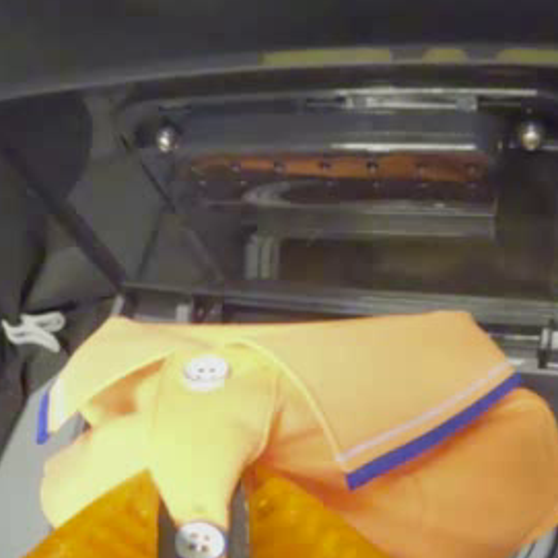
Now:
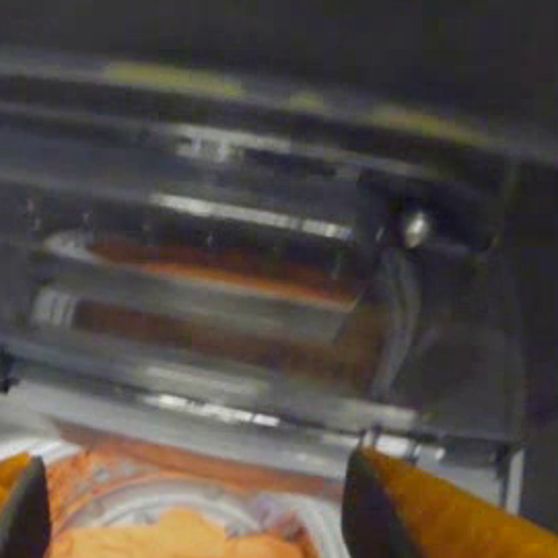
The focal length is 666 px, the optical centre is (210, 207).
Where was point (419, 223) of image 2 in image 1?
[531, 132]
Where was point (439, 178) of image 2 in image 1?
[541, 94]
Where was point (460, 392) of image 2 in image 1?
out of view
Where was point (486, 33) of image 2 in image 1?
out of view
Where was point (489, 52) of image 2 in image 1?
out of view
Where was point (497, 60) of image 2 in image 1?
out of view
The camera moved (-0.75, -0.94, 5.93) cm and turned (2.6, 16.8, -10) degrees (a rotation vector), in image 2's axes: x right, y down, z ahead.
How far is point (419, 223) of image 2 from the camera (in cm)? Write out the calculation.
Same point in image 1: (531, 132)
Lens distortion: too large to triangulate
Estimated depth: about 18.1 cm
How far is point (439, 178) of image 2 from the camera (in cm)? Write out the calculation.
Same point in image 1: (541, 94)
Lens distortion: too large to triangulate
Estimated depth: about 17.0 cm
